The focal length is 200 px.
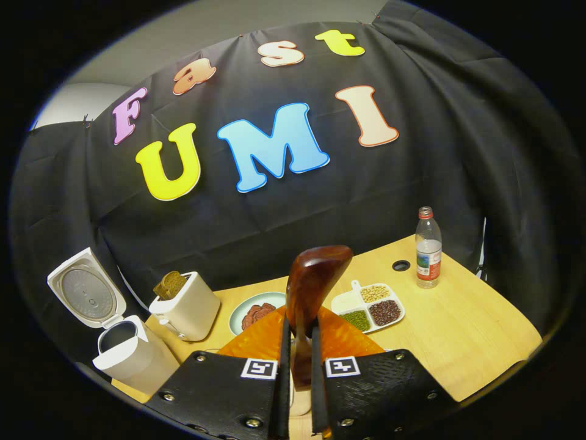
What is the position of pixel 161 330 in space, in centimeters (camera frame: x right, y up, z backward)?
(-51.2, -47.7, -50.7)

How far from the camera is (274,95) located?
1.989ft

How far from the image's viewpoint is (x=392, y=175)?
2.166 feet

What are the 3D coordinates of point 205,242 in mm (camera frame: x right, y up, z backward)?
(-369, -108, -765)

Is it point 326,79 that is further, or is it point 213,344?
point 326,79

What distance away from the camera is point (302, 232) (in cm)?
74.1

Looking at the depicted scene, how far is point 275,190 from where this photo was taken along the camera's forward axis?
2.294 feet

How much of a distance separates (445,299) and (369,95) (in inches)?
31.93

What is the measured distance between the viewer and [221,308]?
0.589 m

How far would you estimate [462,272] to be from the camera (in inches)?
13.53

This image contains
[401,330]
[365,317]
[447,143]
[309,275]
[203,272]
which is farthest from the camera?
[203,272]

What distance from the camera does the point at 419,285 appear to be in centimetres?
38.5

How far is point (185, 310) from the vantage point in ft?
1.408

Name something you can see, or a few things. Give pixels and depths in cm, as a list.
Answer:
- wooden spoon (309,287): 9.1 cm

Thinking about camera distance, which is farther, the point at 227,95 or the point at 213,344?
the point at 227,95

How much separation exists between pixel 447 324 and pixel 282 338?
1.264 ft

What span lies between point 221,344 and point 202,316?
0.382 ft

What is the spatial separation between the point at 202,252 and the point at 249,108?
0.695 m
